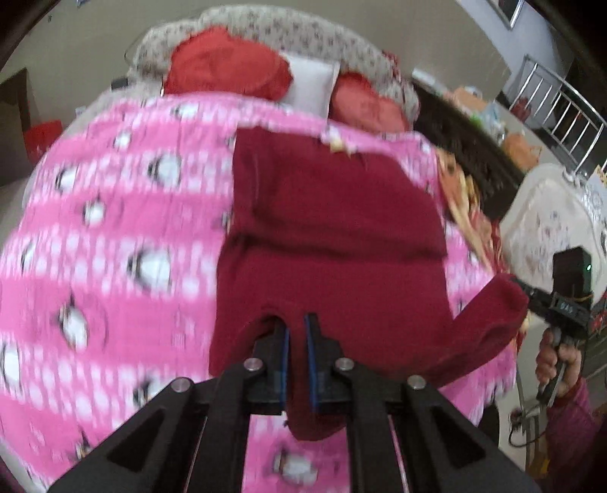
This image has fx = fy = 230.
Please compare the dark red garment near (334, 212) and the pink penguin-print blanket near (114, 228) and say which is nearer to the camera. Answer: The pink penguin-print blanket
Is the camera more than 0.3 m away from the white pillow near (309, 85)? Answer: Yes
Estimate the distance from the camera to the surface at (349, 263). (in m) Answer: 0.291 m
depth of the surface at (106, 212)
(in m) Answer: 0.212 m
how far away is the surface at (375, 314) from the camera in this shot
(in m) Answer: 0.264 m
